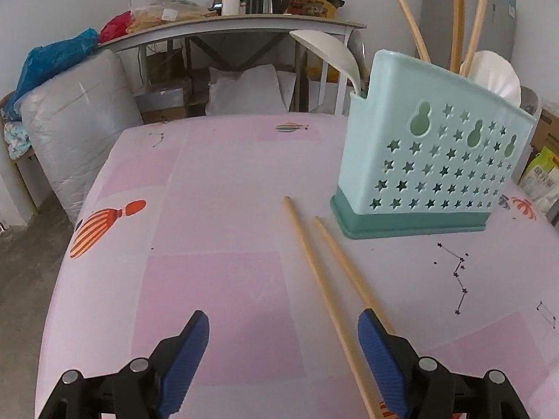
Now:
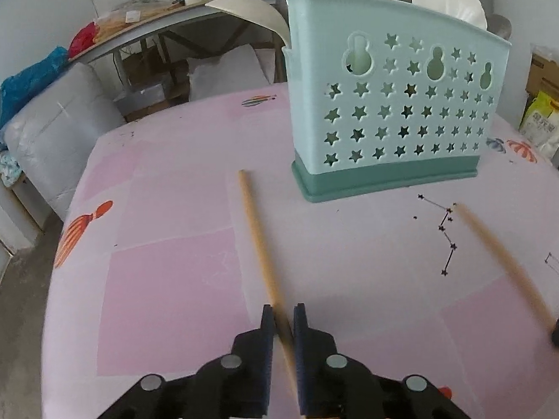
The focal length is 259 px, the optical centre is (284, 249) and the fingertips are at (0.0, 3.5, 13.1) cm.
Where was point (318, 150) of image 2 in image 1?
[367, 194]
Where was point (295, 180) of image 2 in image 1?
[334, 215]
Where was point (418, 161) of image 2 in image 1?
[442, 213]
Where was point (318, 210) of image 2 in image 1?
[356, 247]
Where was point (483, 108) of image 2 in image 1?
[502, 173]
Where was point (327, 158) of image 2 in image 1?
[373, 202]
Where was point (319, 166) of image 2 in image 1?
[364, 207]
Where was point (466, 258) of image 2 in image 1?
[474, 301]
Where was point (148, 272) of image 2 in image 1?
[193, 283]
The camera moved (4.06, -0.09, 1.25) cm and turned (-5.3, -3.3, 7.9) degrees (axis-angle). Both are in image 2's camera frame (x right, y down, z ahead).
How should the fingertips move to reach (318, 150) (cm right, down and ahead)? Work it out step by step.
Match in image 1: (367, 194)
Lens distortion: small
Corrected for the turn = (367, 194) rotated by (5.3, 3.3, -7.9) degrees = (376, 154)
Disparity in x = 376 - 318 = 58 px
Pixels from centre = 376 - 284 = 92 px
Depth = (focal length * move right - pixels from centre * move ahead) / disparity = (259 * 4.06 - 92 * 1.25) / 58 = (1051.54 - 115) / 58 = 936.54 / 58 = 16.1 cm
Right of the camera ≈ 2.2 cm
Down from the camera ≈ -6.5 cm
From the fingertips = (right, down, depth) - fingertips = (2.2, -6.5, 16.1) - (0.0, 3.5, 13.1) = (2.2, -10.0, 3.0) cm
Between the fingers? no
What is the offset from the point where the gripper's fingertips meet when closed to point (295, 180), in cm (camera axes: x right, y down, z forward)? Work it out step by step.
Match in image 1: (334, 215)
Lens distortion: small
Corrected for the turn = (334, 215) rotated by (5.3, 3.3, -7.9) degrees = (344, 182)
Disparity in x = 344 - 295 = 49 px
Pixels from centre = 344 - 284 = 60 px
Depth = (focal length * move right - pixels from centre * move ahead) / disparity = (259 * 4.06 - 60 * 1.25) / 49 = (1051.54 - 75) / 49 = 976.54 / 49 = 19.9 cm
Right of the camera = (x - centre x) * depth / focal length = (295 - 284) * 19.9 / 259 = 0.8 cm
Down from the camera = (y - centre y) * depth / focal length = (180 - 249) * 19.9 / 259 = -5.3 cm
From the fingertips = (right, down, depth) - fingertips = (0.8, -5.3, 19.9) - (0.0, 3.5, 13.1) = (0.8, -8.8, 6.8) cm
Between the fingers? no
